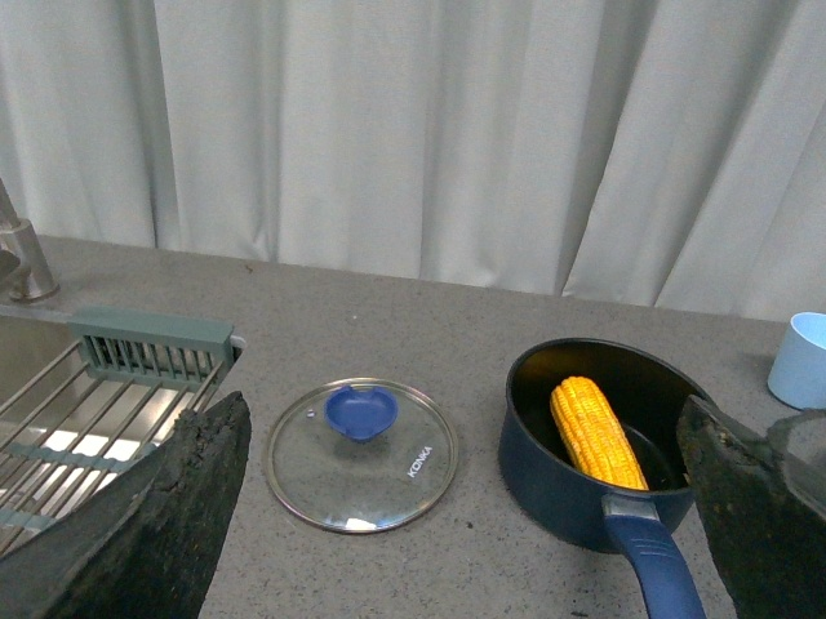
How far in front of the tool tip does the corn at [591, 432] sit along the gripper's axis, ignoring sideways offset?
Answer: Close to 22.9 cm.
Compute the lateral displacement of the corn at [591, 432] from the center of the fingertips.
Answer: That's 13.3 cm to the right.
